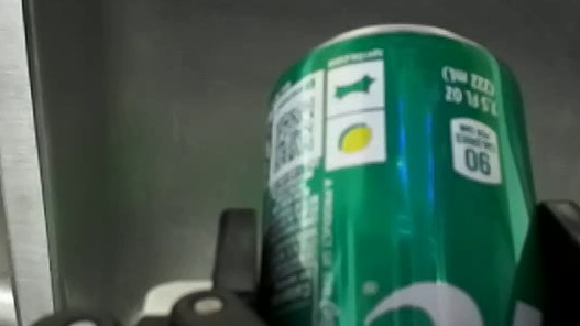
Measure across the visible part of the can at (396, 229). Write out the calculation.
True span ~ 5.0 cm
Opposite edges: (263, 239), (532, 219)
Apparent span = sqrt((532 - 263)**2 + (239 - 219)**2) = 270 px
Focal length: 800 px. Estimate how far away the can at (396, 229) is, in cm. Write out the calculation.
Depth = focal length * true span / apparent span = 800 * 5.0 / 270 = 14.8 cm
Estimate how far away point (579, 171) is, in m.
0.516
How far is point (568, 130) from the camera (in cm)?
50.1
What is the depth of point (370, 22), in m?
0.471
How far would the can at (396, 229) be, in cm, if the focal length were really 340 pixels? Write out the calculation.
Depth = focal length * true span / apparent span = 340 * 5.0 / 270 = 6.3 cm
